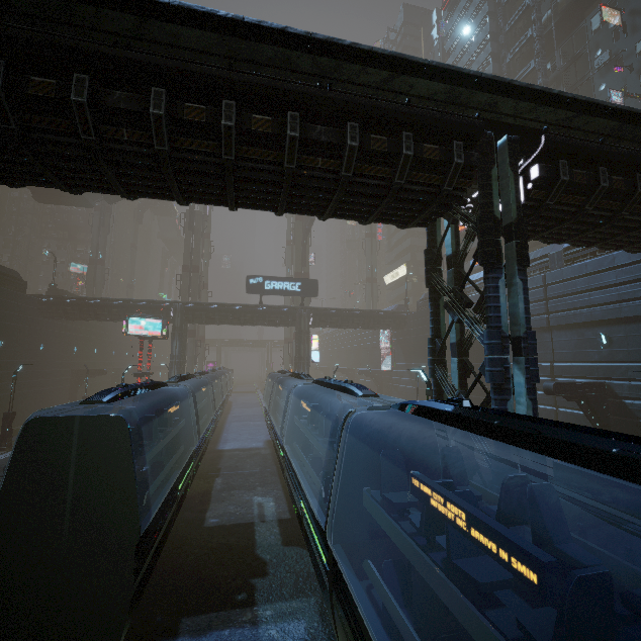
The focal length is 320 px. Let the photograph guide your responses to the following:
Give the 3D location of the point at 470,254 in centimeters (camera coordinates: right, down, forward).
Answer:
(2046, -902, 4399)

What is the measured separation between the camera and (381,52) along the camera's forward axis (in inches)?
254

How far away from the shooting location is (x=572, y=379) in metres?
19.6

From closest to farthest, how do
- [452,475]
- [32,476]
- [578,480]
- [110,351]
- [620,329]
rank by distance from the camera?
1. [578,480]
2. [452,475]
3. [32,476]
4. [620,329]
5. [110,351]

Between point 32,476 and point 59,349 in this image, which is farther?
point 59,349

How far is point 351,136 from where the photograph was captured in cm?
716

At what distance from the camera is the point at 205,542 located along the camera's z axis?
12.6m

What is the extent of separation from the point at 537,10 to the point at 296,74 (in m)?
47.6

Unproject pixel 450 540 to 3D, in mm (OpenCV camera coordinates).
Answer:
(1508, 2548, 3758)

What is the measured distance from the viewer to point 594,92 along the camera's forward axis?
3118 centimetres

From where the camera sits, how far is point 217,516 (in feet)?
48.6

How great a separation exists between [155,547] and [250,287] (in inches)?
1066

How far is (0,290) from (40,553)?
29.7 m

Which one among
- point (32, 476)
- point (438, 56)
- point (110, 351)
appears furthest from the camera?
point (438, 56)

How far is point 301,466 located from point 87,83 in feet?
45.0

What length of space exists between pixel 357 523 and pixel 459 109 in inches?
390

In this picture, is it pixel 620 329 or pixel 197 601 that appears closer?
pixel 197 601

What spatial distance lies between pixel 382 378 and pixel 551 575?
45.5 meters

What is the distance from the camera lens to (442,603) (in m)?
6.02

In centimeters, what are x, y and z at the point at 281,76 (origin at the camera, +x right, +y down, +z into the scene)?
(-85, -538, 710)

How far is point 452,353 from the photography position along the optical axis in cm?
1076

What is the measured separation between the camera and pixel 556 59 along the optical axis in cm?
3489

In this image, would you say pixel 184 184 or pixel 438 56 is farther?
pixel 438 56
